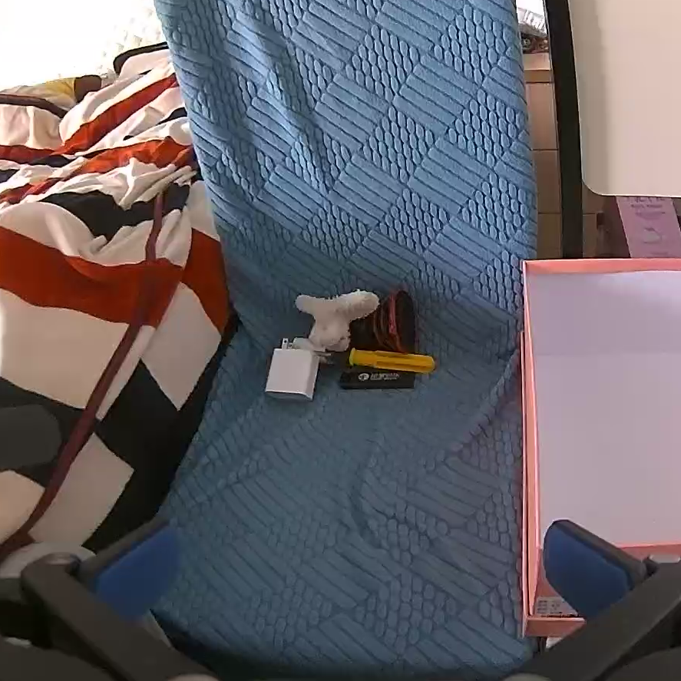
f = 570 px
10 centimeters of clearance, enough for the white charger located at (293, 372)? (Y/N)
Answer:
Y
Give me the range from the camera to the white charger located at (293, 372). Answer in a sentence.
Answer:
The camera sees the white charger located at (293, 372) at a depth of 62.2 centimeters.
